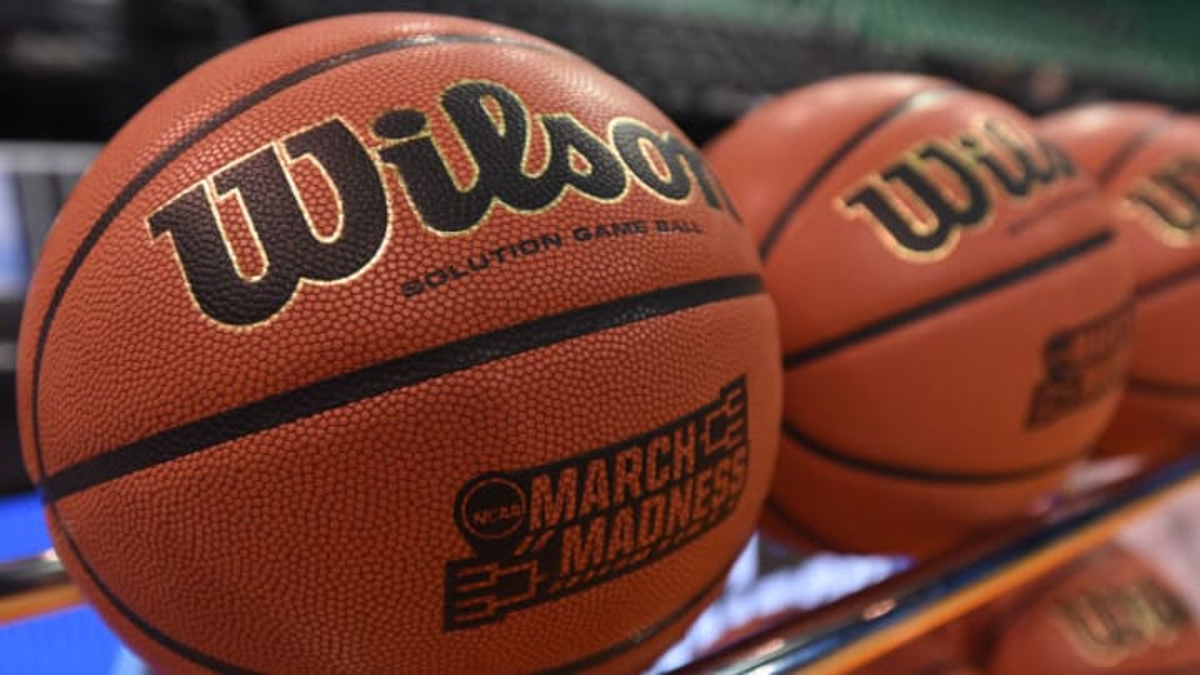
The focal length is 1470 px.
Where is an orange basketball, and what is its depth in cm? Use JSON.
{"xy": [925, 305], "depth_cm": 71.9}
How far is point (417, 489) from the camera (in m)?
0.526
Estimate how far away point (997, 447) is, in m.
0.747
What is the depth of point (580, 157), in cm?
56.6
